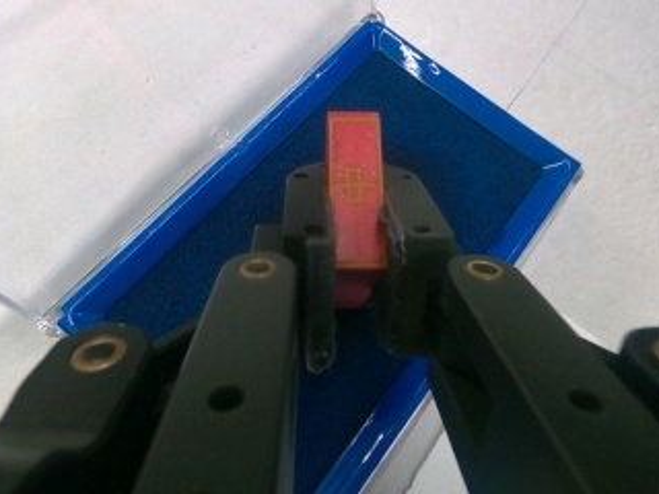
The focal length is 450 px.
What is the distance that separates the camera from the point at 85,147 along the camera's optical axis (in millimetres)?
139

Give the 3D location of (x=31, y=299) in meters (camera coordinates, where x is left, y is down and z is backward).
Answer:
(0.083, 0.015, -0.122)

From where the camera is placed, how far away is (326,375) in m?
0.11

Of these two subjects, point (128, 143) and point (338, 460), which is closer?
point (338, 460)

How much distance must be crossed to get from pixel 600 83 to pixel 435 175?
9.1 cm

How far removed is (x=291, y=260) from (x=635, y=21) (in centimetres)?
19.1

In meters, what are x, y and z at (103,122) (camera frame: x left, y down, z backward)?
(0.073, -0.040, -0.142)

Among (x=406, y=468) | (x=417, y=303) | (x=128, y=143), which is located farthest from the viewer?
(x=128, y=143)

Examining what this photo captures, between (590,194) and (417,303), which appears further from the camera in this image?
(590,194)

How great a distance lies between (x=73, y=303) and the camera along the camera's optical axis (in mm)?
106

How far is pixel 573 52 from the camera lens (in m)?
0.18

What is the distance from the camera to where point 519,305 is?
7.2 centimetres

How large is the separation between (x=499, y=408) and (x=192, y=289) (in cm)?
7.9

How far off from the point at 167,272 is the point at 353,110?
7.3 centimetres

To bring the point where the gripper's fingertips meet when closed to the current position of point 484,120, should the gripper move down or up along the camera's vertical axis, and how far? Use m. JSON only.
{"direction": "up", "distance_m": 0.035}

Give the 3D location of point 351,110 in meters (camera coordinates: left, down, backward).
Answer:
(-0.007, -0.042, -0.138)

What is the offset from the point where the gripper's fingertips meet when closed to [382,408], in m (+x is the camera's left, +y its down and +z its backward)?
(-0.011, 0.044, -0.001)

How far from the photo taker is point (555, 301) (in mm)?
139

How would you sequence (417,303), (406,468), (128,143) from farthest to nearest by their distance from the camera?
(128,143), (406,468), (417,303)

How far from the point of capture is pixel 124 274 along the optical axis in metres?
0.11

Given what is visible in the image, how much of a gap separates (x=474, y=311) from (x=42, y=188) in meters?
0.13

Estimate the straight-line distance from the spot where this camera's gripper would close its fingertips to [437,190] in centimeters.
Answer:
4.0

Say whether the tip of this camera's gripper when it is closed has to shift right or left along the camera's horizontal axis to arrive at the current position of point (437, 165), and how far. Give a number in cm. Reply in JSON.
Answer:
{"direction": "right", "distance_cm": 3.1}

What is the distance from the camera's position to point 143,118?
0.473 ft

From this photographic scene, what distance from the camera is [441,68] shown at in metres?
0.14

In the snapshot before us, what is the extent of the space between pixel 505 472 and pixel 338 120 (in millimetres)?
79

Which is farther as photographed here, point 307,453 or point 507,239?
point 507,239
